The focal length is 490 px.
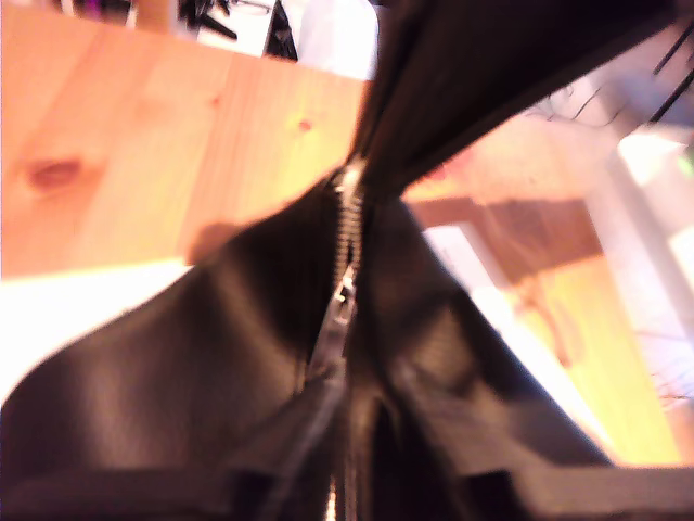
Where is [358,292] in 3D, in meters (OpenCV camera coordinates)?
(0.001, 0.007, 0.139)

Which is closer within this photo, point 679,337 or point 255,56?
point 679,337

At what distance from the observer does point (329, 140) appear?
0.342m

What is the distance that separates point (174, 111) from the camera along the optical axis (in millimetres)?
324

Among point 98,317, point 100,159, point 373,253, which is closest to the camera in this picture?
point 373,253

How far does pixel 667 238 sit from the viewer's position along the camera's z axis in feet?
1.203

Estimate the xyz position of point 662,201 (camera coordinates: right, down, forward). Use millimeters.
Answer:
(245, -52, 393)

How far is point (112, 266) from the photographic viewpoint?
248 millimetres

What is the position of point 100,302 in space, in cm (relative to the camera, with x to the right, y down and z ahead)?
(-12.1, 1.7, 23.5)

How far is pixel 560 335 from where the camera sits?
0.288 metres

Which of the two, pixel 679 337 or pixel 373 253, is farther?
pixel 679 337

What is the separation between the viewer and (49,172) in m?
0.273

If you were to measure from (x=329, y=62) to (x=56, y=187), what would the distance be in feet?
3.867

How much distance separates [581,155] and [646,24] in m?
0.313

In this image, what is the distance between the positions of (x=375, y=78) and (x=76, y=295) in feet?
0.599

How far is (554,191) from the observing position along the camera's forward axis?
369 mm

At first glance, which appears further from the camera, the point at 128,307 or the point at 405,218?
the point at 128,307

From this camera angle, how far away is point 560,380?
26.9 centimetres

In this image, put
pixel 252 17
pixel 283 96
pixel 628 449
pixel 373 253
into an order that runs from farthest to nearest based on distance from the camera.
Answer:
pixel 252 17 > pixel 283 96 > pixel 628 449 > pixel 373 253

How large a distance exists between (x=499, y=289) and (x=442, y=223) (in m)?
0.057

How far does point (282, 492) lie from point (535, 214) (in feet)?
1.031

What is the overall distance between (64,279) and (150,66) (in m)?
0.180

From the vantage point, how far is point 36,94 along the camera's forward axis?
0.303 m
